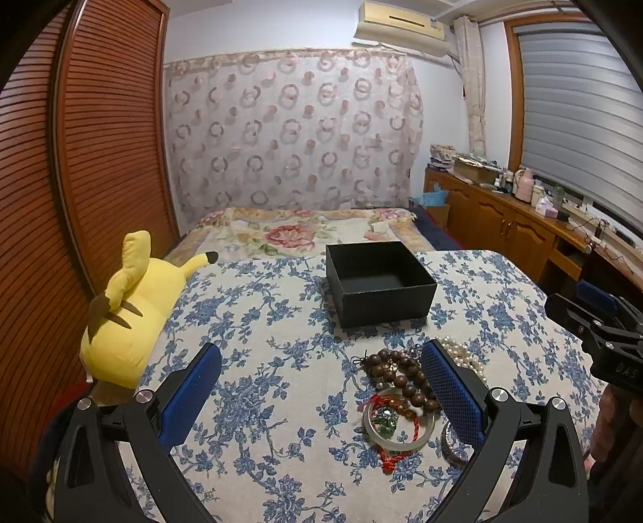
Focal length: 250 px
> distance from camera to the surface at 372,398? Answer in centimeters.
21.4
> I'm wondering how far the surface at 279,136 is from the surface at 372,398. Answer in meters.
2.123
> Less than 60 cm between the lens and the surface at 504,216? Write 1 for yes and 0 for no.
0
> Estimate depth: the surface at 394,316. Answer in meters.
0.312
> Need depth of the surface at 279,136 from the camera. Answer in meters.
1.851
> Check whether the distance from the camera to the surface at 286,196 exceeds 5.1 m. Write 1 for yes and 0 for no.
0
